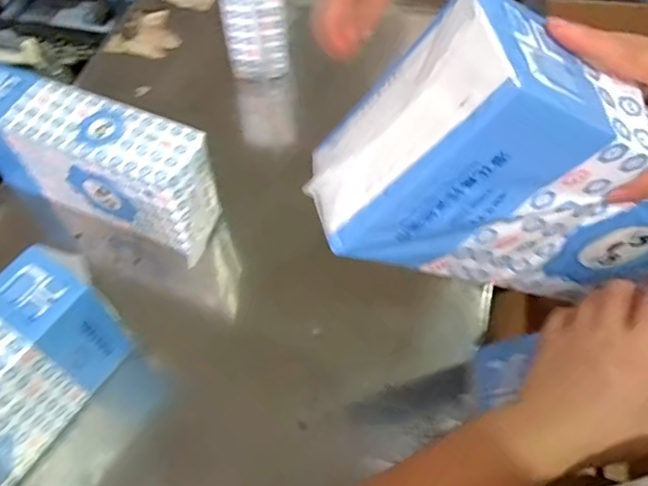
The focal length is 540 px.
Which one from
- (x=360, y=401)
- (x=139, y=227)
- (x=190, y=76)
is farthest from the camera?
(x=190, y=76)

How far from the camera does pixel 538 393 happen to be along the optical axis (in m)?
0.360

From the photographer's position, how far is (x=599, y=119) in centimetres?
29.0

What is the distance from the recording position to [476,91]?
0.886ft

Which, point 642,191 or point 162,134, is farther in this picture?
point 162,134

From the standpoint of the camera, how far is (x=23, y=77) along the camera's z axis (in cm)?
68.3

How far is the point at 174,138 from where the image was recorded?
629mm

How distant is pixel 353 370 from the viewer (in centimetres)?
63.4

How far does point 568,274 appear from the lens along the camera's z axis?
43.8 cm

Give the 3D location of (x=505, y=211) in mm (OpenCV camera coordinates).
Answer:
(111, -19, 338)

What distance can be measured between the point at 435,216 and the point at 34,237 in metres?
0.788

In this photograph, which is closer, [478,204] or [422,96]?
[422,96]

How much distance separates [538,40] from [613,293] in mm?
185

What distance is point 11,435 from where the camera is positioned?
529mm

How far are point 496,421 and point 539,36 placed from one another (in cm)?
23.2

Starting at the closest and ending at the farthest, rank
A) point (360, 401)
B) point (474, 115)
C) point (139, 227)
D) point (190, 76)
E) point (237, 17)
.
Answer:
point (474, 115) < point (360, 401) < point (139, 227) < point (237, 17) < point (190, 76)

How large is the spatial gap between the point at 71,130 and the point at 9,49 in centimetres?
31.3

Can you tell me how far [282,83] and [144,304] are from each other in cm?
43.2

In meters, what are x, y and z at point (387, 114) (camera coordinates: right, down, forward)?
(0.037, -0.076, 0.323)

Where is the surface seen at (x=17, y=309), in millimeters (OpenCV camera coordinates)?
(-298, 65, 510)

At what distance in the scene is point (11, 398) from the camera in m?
0.504

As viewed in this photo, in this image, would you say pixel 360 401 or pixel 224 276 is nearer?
pixel 360 401

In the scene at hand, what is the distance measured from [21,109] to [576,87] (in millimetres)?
628
